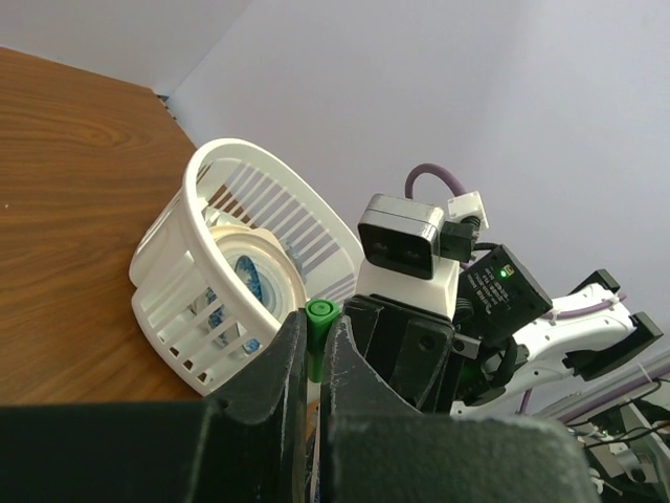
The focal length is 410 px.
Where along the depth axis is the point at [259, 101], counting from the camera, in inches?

34.2 in

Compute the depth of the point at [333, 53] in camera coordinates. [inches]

31.8 in

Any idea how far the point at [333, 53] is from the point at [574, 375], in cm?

69.8 cm

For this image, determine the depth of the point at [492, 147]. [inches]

29.6 in

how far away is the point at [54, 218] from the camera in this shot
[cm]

46.3 cm

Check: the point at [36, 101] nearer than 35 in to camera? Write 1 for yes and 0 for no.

1

